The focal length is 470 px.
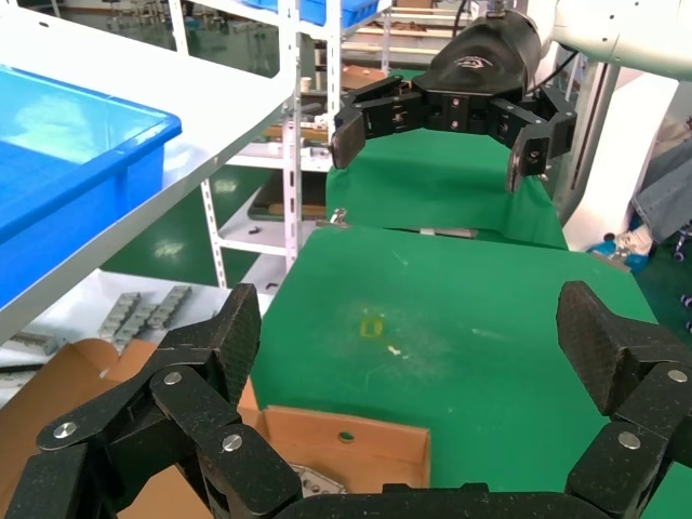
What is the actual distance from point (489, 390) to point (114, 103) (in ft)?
1.685

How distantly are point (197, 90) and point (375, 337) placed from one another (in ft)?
1.413

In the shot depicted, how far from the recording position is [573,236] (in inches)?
73.80

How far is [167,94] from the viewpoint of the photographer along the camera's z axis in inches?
26.49

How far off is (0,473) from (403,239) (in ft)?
2.139

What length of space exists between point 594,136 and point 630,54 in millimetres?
1298

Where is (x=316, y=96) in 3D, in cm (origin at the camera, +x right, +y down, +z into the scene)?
(-11.0, -61.9, 180.6)

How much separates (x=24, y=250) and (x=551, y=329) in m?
0.641

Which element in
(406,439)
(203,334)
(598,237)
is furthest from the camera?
(598,237)

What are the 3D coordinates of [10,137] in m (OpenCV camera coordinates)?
(-0.311, -0.113, 0.455)

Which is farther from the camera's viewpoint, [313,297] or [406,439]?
[313,297]

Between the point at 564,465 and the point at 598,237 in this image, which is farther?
the point at 598,237

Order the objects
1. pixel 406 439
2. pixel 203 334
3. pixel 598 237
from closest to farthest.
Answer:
1. pixel 203 334
2. pixel 406 439
3. pixel 598 237

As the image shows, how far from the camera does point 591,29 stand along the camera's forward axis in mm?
507

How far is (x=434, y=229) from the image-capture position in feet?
4.452

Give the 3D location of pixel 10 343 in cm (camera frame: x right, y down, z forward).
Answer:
(-51.3, 12.9, 74.6)

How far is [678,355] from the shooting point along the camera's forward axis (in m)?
0.110

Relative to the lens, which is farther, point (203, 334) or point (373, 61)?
point (373, 61)

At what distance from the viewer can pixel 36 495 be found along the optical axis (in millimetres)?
81

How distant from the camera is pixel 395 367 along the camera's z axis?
24.30 inches

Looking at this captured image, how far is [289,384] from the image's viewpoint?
59.1 centimetres

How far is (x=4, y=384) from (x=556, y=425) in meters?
0.736

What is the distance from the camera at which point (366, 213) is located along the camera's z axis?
135.2 centimetres
